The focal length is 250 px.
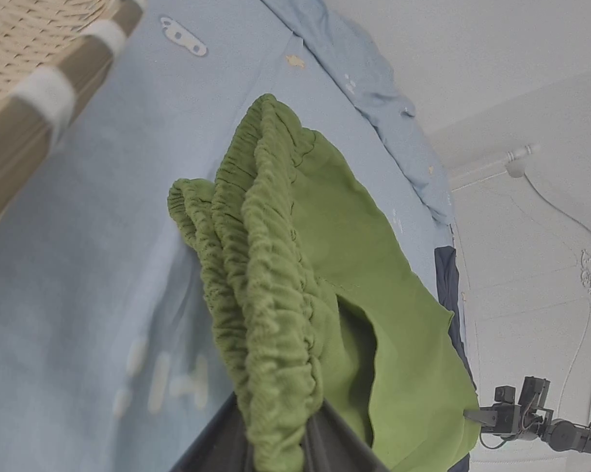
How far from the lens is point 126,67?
122 millimetres

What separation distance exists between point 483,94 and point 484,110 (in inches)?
4.74

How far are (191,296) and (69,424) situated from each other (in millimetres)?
79

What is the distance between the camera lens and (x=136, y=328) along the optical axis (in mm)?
90

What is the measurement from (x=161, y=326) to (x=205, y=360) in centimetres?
2.9

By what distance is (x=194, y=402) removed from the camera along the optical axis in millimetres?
98

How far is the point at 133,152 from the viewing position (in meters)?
0.11

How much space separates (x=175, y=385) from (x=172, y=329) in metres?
0.03

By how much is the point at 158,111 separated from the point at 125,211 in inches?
2.85

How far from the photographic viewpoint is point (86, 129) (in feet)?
0.31

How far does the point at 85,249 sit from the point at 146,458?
0.310ft

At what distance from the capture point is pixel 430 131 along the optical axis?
1.60 meters

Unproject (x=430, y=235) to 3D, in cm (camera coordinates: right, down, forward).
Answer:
(37.7, -0.7, 66.1)

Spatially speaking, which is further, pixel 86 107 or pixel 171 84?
pixel 171 84

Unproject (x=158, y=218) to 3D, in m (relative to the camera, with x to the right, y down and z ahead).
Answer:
(-0.068, -0.010, 0.115)

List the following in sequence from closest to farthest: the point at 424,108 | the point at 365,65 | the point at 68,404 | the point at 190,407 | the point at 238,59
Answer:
the point at 68,404, the point at 190,407, the point at 238,59, the point at 365,65, the point at 424,108

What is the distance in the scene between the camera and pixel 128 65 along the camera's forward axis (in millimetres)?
123

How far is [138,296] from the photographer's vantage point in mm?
95

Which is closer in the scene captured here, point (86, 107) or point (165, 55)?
point (86, 107)

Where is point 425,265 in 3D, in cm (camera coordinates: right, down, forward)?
(29.4, 6.2, 53.0)

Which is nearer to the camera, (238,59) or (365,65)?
(238,59)

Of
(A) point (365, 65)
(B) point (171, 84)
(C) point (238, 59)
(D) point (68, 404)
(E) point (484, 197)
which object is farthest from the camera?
(E) point (484, 197)

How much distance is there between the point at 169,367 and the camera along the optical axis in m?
0.10
